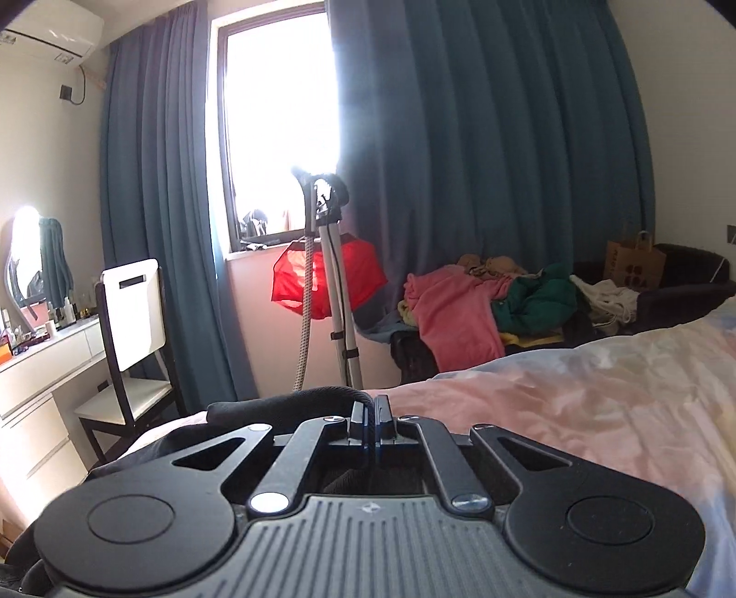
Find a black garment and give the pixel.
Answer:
[285,405]

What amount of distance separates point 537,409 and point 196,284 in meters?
1.675

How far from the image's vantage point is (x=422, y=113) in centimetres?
142.2

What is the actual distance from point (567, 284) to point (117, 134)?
2477 mm

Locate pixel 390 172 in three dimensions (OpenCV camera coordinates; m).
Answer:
(0.072, -0.702, 1.520)

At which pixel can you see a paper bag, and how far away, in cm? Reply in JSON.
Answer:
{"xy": [634, 267], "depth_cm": 135.8}

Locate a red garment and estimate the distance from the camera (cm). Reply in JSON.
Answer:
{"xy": [363, 275], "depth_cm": 131.7}

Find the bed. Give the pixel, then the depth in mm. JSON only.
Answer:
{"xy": [574, 405], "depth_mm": 424}

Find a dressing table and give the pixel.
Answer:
[41,363]

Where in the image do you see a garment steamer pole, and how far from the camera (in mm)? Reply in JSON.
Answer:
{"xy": [335, 285], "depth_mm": 1147}

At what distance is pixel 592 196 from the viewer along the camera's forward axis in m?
1.486

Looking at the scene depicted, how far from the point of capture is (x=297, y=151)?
1645mm

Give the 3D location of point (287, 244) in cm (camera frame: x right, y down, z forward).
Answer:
(-44.9, -38.8, 168.2)

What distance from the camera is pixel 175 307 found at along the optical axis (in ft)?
5.261

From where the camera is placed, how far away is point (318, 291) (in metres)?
1.259

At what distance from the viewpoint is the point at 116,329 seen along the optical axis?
0.985 meters

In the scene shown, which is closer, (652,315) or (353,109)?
(652,315)

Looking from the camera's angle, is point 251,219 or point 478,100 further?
point 251,219

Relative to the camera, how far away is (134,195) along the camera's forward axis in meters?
1.500

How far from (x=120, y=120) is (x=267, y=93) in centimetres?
94.9

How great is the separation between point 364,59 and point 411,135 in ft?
1.648

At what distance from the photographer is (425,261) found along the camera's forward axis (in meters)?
1.633
